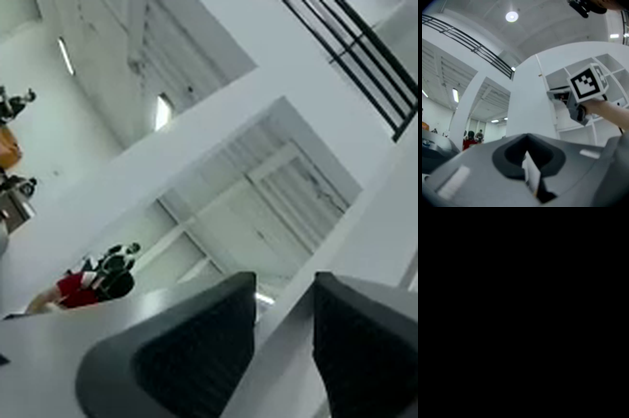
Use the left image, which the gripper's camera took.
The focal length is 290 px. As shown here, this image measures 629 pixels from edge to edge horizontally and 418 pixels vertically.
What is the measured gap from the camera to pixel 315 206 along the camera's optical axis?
2.350 meters

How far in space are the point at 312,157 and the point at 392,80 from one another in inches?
45.91

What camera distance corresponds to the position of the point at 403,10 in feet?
7.694

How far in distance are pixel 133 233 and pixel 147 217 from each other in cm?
44.7

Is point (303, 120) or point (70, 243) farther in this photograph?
point (303, 120)

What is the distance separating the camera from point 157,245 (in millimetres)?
6351

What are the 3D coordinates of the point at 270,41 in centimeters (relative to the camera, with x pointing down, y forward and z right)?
(-93.2, 142.5, 31.6)

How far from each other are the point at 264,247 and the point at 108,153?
12.728 feet

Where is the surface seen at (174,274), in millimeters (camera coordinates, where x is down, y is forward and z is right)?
(1400, 6544, -750)

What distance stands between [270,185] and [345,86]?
4.237 ft

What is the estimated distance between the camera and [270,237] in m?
3.573

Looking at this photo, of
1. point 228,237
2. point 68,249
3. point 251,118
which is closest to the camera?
point 68,249

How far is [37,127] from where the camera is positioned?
5722mm

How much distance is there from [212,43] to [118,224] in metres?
1.153

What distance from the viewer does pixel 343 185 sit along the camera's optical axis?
5.017 feet

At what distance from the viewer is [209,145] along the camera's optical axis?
128.9cm

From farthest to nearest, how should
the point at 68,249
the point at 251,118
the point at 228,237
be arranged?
the point at 228,237, the point at 251,118, the point at 68,249

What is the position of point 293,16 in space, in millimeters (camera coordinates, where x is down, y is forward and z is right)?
(-1415, 1775, 580)

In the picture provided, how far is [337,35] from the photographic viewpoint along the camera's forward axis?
1.798 meters

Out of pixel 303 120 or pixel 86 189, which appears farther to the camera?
pixel 303 120

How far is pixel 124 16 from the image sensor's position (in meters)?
2.413

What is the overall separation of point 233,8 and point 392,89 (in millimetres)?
1474
